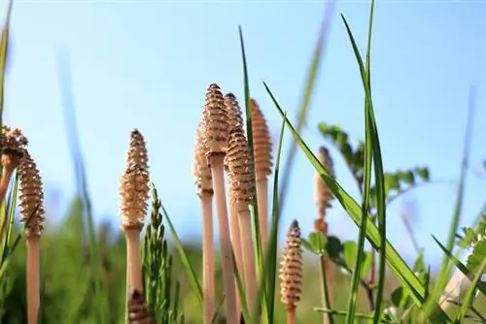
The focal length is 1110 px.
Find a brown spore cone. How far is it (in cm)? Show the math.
Location: (135, 181)
Edge pixels: (132, 224), (138, 131)
Apparent size = √((138 − 132)² + (224 − 131)²) = 93 px
Real size ≈ 3.4 cm
Depth = focal length × real size ÷ apparent size = 1110 × 3.4 ÷ 93 = 40.6 cm
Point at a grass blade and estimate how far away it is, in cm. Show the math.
Location: (356, 217)
Edge pixels: (264, 83), (422, 303)
Apparent size = √((422 − 264)² + (303 − 83)²) = 271 px
Real size ≈ 9.7 cm
Depth = focal length × real size ÷ apparent size = 1110 × 9.7 ÷ 271 = 39.7 cm
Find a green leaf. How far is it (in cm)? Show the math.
Location: (184, 258)
Edge pixels: (162, 205), (201, 302)
Apparent size = √((201 − 162)² + (302 − 205)²) = 105 px
Real size ≈ 4.2 cm
Depth = focal length × real size ÷ apparent size = 1110 × 4.2 ÷ 105 = 44.4 cm
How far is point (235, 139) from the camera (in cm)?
38.5
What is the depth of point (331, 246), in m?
0.543
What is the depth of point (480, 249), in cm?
41.6
